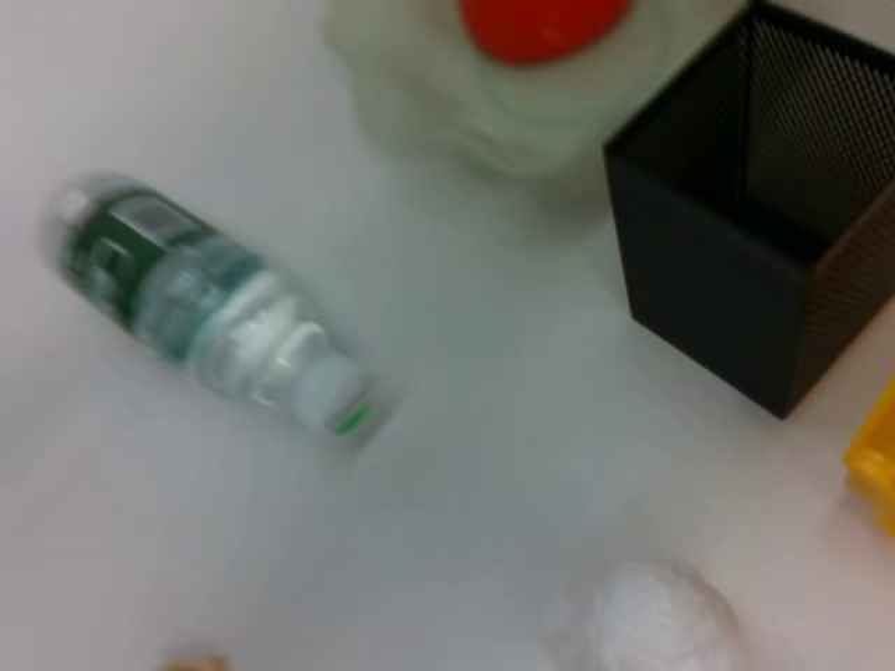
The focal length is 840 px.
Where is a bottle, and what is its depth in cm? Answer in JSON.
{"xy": [210, 315], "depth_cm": 33.5}
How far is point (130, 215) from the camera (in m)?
0.362
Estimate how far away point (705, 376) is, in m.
0.324
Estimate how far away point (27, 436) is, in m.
0.395
